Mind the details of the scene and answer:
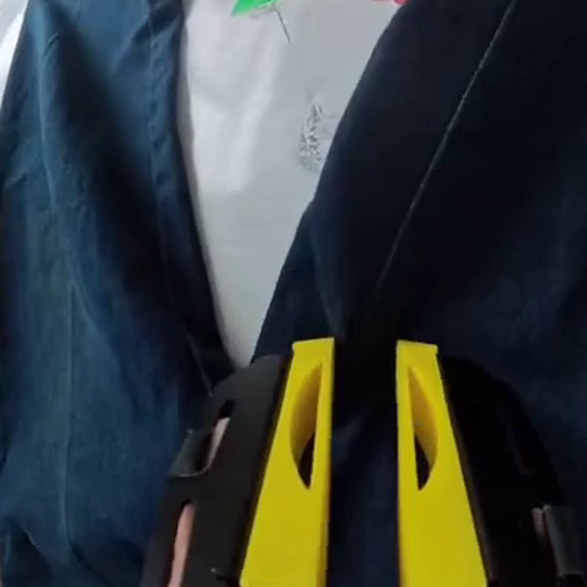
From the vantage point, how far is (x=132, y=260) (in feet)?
0.736

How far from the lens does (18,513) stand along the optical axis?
258 mm

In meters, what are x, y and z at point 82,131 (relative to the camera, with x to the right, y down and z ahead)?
(-0.143, -0.109, 0.256)

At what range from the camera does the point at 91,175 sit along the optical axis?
24.2 cm

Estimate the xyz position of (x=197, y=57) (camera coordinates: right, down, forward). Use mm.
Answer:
(-66, -152, 249)

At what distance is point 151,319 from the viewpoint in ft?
0.699

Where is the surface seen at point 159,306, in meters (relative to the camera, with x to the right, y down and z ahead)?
(-0.070, 0.006, 0.216)

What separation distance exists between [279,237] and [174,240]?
64 mm

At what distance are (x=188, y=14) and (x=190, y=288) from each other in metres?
0.197

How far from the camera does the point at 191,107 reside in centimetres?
24.4

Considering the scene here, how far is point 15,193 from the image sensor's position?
29.1 centimetres

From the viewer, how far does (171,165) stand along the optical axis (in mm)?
237

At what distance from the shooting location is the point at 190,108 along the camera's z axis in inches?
9.63

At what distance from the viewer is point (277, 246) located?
20.5cm
